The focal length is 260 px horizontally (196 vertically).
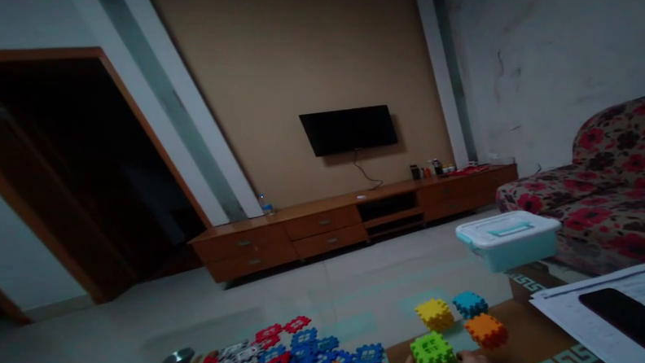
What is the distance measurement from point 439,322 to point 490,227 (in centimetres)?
35.8

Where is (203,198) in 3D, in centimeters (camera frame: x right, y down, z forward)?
(-84.6, 18.9, 236.9)

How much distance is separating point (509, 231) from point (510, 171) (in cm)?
204.2

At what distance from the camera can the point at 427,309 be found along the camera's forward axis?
17.10 inches

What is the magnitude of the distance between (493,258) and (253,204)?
2068mm

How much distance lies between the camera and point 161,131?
86.01 inches

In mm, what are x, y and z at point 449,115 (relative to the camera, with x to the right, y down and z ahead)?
(1206, -864, 2350)

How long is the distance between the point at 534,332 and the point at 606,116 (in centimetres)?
147.5

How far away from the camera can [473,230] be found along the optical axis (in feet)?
2.053

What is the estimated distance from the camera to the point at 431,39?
2149 millimetres

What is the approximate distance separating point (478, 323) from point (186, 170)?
7.475 feet

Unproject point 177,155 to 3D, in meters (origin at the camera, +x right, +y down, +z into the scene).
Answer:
(-0.925, -0.217, 2.233)

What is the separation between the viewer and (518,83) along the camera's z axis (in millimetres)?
1696

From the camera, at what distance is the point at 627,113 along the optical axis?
92.0cm

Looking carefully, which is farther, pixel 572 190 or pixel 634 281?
pixel 572 190

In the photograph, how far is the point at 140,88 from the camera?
6.781ft

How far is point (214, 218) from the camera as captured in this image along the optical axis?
2.493 meters

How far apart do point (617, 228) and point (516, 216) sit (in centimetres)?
44.9

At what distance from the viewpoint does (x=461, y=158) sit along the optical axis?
8.084 ft
